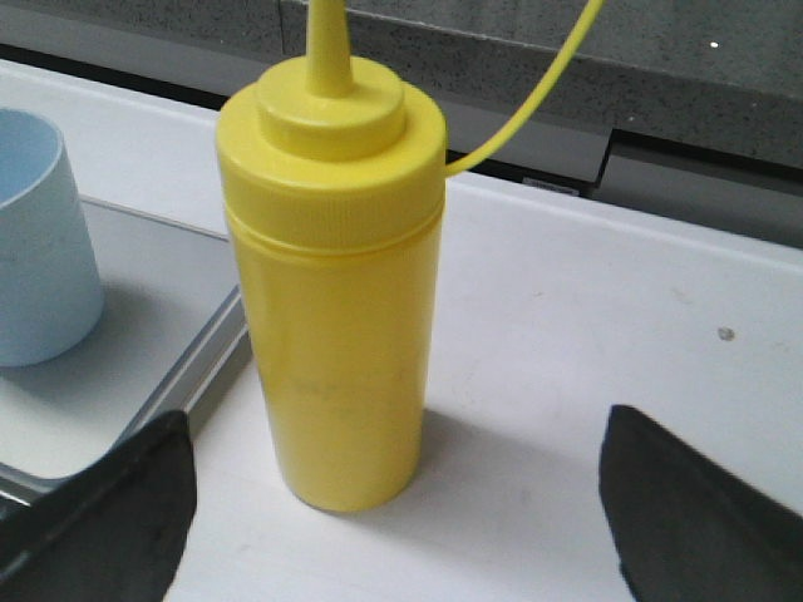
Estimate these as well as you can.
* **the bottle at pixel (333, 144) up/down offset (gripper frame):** up: 51 mm
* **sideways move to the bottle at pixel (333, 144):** left: 18 mm
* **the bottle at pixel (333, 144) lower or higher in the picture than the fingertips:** higher
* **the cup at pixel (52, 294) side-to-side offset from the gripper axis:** left: 134 mm
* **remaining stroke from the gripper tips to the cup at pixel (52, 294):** 120 mm
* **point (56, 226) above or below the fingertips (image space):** above
